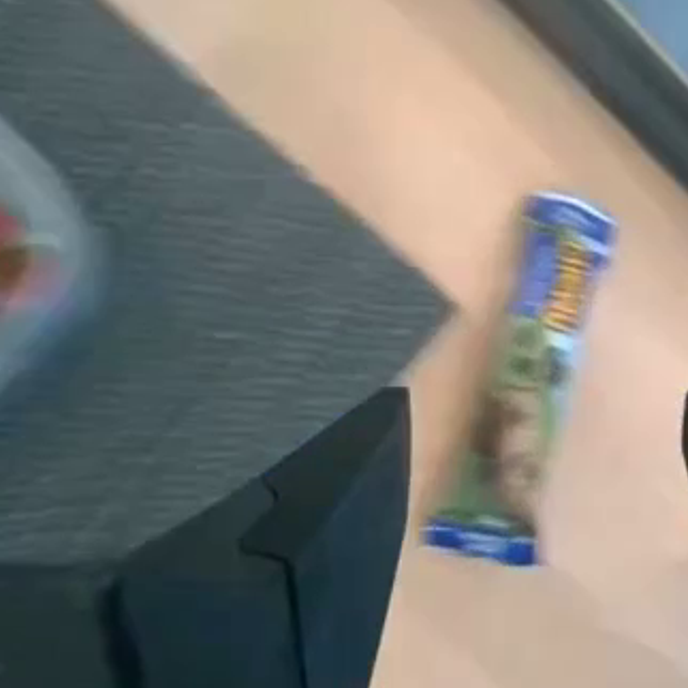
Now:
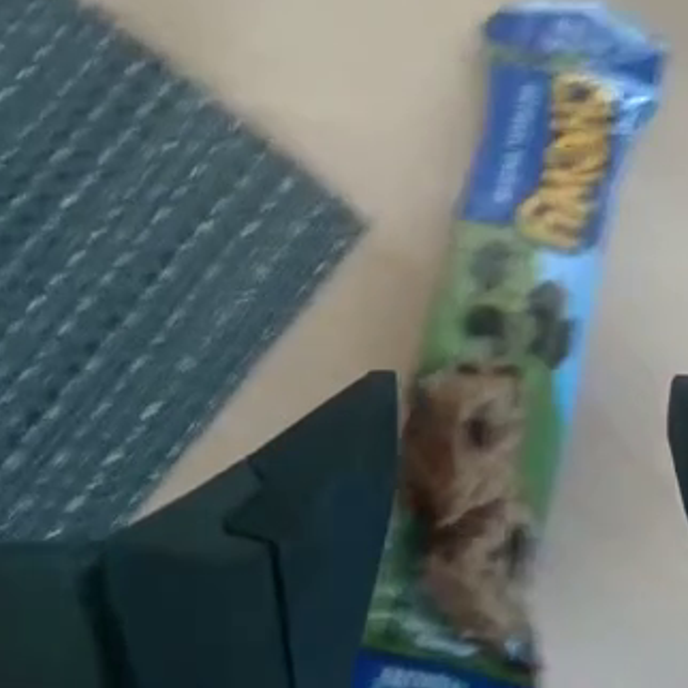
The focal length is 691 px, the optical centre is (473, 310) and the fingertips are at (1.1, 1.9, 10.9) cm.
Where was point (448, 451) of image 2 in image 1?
[500, 424]
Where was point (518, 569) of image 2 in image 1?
[532, 485]
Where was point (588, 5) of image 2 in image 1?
[576, 200]
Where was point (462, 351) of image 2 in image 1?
[509, 378]
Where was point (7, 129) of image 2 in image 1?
[276, 252]
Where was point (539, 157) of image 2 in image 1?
[549, 283]
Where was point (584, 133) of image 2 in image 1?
[572, 272]
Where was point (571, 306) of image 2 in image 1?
[566, 359]
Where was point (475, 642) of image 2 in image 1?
[512, 519]
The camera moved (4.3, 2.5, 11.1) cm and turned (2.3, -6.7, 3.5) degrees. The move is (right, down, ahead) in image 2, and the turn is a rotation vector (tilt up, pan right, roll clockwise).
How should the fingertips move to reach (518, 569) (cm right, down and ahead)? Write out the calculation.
Same point in image 1: (532, 485)
Lens distortion: small
With the camera's turn undone = (532, 485) rotated by (-2.3, 6.7, -3.5) degrees = (628, 512)
Parallax in x = 628 - 518 = 110 px
Pixels from centre = 628 - 473 = 155 px
Depth = (focal length * move right - pixels from centre * move ahead) / parallax = (691 * 4.3 - 155 * 11.1) / 110 = (2971.3 - 1720.5) / 110 = 1250.8 / 110 = 11.4 cm
Right of the camera = (x - centre x) * depth / focal length = (518 - 473) * 11.4 / 691 = 0.7 cm
Down from the camera = (y - centre y) * depth / focal length = (569 - 310) * 11.4 / 691 = 4.3 cm
From the fingertips = (right, down, depth) - fingertips = (0.7, 4.3, 11.4) - (1.1, 1.9, 10.9) = (-0.4, 2.4, 0.5) cm
Between the fingers? no
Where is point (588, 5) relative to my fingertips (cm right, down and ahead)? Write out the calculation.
Same point in image 1: (576, 200)
Lens distortion: small
With the camera's turn undone = (576, 200) rotated by (-2.3, 6.7, -3.5) degrees = (653, 217)
Parallax in y = 217 - 5 = 212 px
Pixels from centre = 217 - 310 = -93 px
Depth = (focal length * move down - pixels from centre * move ahead) / parallax = (691 * 2.5 - (-93) * 11.1) / 212 = (1727.5 - (-1032.3)) / 212 = 2759.8 / 212 = 13.0 cm
Right of the camera = (x - centre x) * depth / focal length = (588 - 473) * 13.0 / 691 = 2.2 cm
Down from the camera = (y - centre y) * depth / focal length = (5 - 310) * 13.0 / 691 = -5.7 cm
From the fingertips = (right, down, depth) - fingertips = (2.2, -5.7, 13.0) - (1.1, 1.9, 10.9) = (1.1, -7.6, 2.1) cm
Between the fingers? no
